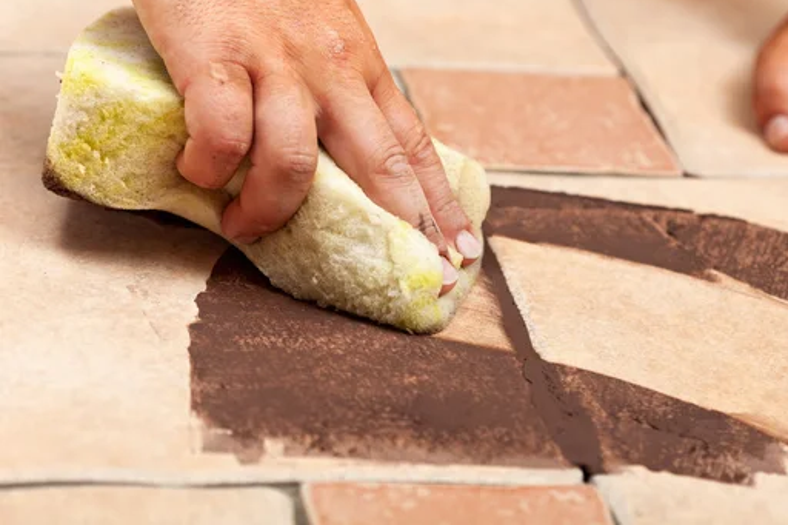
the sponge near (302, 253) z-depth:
0.68 m
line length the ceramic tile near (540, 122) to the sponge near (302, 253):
0.21 m
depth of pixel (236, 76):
0.66 m
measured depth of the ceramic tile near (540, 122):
0.85 m
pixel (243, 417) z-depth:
0.62 m
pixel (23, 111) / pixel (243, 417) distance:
0.22 m
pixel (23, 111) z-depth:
0.78 m
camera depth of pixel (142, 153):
0.67 m
